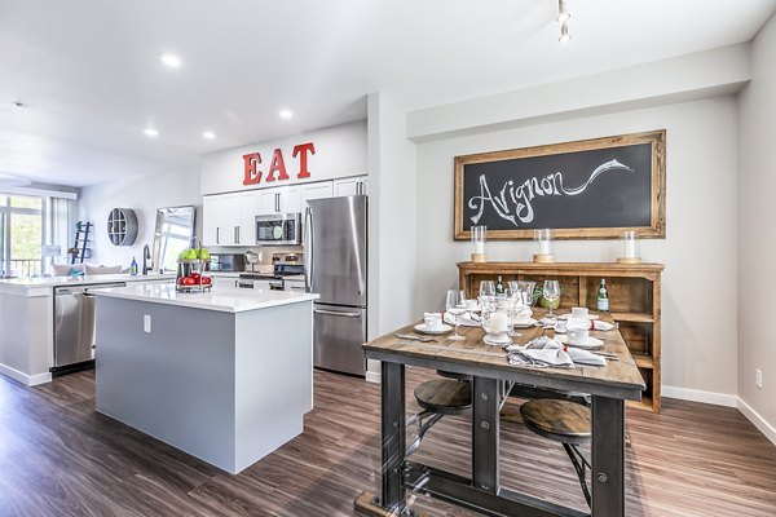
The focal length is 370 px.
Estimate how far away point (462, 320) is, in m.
2.043
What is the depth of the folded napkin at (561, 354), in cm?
135.6
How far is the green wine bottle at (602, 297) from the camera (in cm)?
302.7
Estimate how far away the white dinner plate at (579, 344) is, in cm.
159.7
